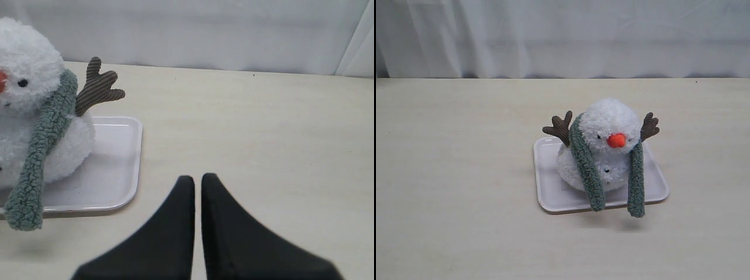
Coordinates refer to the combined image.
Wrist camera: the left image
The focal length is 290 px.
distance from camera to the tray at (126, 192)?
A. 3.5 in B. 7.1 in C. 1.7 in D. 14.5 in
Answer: D.
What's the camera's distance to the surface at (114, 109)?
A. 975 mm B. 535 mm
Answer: B.
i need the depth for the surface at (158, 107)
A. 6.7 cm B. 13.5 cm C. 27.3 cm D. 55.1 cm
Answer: D.
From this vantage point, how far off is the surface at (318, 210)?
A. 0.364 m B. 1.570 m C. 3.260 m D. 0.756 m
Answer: A.
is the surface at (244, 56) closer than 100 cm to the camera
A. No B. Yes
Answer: B.
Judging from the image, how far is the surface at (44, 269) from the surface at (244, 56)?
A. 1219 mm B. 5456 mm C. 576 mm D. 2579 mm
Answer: C.
